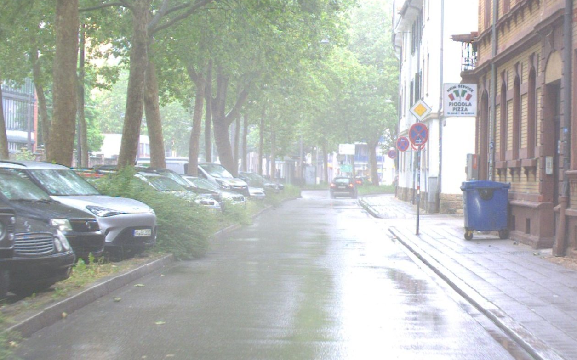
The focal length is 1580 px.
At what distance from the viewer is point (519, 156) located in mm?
37746

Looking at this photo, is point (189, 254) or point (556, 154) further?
point (556, 154)

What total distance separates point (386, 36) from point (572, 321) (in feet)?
77.9

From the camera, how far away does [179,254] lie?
26441 millimetres

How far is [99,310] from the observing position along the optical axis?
16.9m

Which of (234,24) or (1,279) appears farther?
(234,24)

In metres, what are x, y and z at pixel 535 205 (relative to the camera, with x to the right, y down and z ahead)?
(5.29, 0.54, 33.56)

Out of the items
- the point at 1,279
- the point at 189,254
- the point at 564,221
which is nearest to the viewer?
the point at 1,279

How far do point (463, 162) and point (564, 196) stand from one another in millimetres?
27417

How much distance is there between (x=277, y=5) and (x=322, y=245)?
1277cm

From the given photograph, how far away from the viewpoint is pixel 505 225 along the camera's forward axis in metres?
35.0

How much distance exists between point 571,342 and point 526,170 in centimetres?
2144

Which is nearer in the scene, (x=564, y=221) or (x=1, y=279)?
(x=1, y=279)

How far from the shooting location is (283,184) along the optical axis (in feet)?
255

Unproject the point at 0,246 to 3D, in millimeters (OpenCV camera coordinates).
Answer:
(-2618, 600, 14409)

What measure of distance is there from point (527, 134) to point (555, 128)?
4633 mm

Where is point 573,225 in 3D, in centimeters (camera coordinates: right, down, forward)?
(495, 79, 2722)

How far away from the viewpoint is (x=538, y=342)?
46.9 ft

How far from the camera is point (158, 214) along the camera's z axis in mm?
25774

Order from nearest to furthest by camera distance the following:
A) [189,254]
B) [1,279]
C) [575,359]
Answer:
[575,359]
[1,279]
[189,254]

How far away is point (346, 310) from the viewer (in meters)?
38.8

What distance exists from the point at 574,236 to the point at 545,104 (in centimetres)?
617

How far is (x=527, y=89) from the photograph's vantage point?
3530cm
